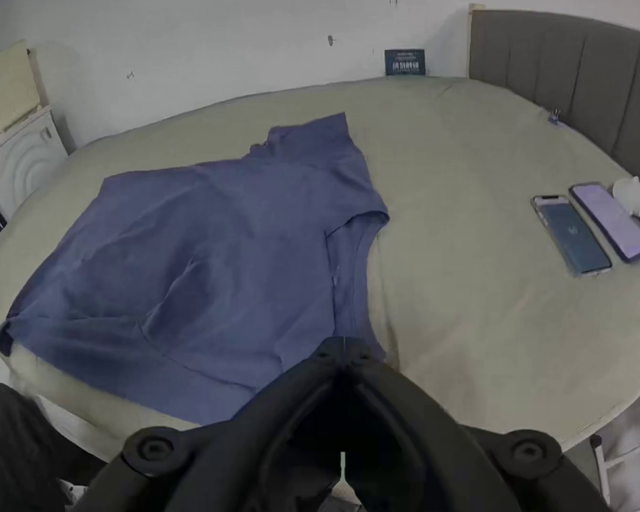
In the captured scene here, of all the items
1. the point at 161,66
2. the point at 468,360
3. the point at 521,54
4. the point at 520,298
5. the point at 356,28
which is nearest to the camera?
the point at 468,360

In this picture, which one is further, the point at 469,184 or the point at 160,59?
the point at 160,59

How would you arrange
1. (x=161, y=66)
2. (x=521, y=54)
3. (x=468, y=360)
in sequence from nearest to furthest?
(x=468, y=360) < (x=521, y=54) < (x=161, y=66)

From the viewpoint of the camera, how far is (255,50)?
0.875 meters

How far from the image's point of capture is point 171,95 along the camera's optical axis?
99.2 cm

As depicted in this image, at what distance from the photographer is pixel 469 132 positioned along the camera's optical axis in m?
0.441

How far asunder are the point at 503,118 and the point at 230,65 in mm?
1051

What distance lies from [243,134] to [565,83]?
0.802 m

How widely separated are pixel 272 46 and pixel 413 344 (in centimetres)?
115.6

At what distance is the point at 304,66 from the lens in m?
0.928

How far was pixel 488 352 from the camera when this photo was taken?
194 mm

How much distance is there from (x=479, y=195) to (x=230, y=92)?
3.641 feet

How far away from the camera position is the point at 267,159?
1.464 feet

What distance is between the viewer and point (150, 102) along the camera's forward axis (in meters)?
1.008

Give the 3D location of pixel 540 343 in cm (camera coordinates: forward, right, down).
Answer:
(18.1, 19.2, 8.6)

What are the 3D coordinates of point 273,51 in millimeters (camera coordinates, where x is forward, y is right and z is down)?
(879, -212, -817)

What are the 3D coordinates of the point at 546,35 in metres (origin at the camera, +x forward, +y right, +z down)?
(0.342, 0.551, -0.527)

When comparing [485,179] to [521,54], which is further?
[521,54]

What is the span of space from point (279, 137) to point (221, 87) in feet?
2.578

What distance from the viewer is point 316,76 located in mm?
955

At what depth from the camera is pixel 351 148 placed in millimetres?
440

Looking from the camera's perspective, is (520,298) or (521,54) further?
(521,54)

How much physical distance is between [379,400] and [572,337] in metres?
0.240
